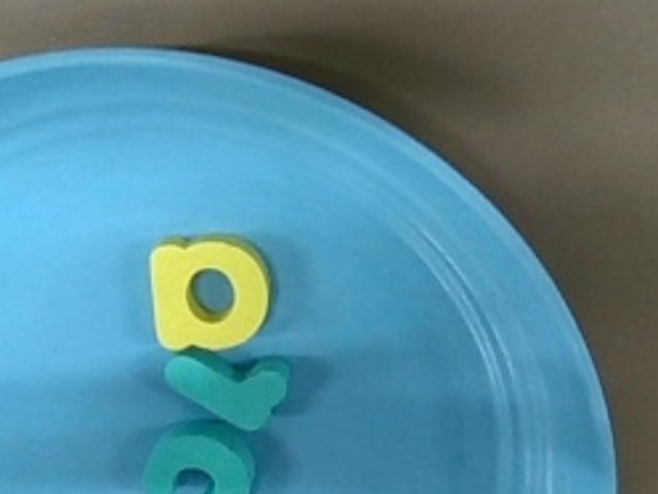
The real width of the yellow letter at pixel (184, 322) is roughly 0.025 m.
